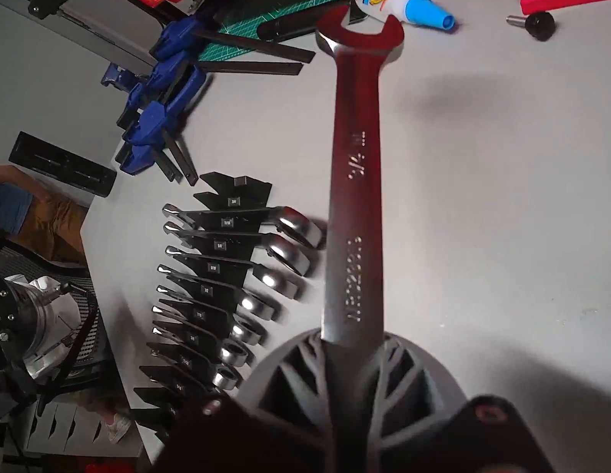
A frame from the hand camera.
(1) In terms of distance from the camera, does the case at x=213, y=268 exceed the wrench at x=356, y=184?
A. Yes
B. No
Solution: A. Yes
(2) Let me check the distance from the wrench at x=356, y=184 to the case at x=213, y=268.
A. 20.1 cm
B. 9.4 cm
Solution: A. 20.1 cm
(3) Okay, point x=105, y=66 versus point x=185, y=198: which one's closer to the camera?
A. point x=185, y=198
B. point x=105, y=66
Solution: A. point x=185, y=198
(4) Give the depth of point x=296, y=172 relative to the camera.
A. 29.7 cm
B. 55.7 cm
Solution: A. 29.7 cm
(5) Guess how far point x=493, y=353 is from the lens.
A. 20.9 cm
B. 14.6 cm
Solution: B. 14.6 cm
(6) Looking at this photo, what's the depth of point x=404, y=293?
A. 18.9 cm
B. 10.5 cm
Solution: A. 18.9 cm
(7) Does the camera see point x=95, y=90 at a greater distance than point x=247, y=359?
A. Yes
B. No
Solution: A. Yes
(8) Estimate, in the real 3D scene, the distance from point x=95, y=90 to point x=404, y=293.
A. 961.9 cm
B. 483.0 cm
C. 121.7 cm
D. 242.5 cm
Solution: D. 242.5 cm
